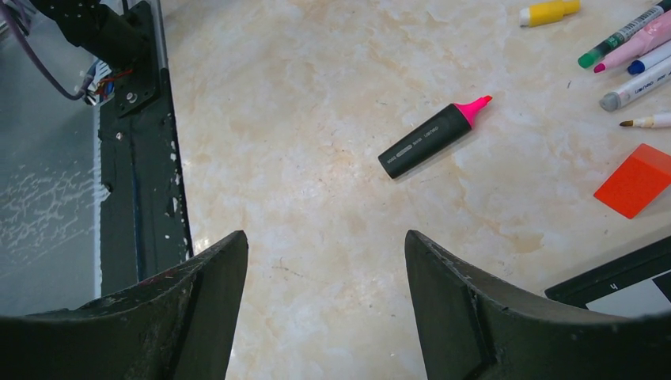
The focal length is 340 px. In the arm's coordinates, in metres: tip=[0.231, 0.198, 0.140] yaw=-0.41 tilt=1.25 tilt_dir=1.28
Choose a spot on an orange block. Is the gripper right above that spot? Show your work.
Orange block: at (639, 180)
Spot straight below the gripper: (388, 275)
Offset right in the picture ≈ 0.164 m
Offset up in the picture ≈ 0.046 m
Picture right, in the arm's axes = (cos(yaw), sin(yaw)) = (cos(-0.41), sin(-0.41)) = (0.917, -0.399)
Picture up, in the arm's axes = (-sin(yaw), cos(yaw)) = (0.399, 0.917)
Move = offset right × picture right + offset up × picture up = 0.164 × (0.917, -0.399) + 0.046 × (0.399, 0.917) = (0.169, -0.023) m
Goal = tip + move = (0.231, 0.198) + (0.169, -0.023) = (0.400, 0.175) m
Distance to move = √(0.169² + (-0.023)²) = 0.171 m
Lined up (within 0.02 m)? 0.171 ≥ 0.02, so no
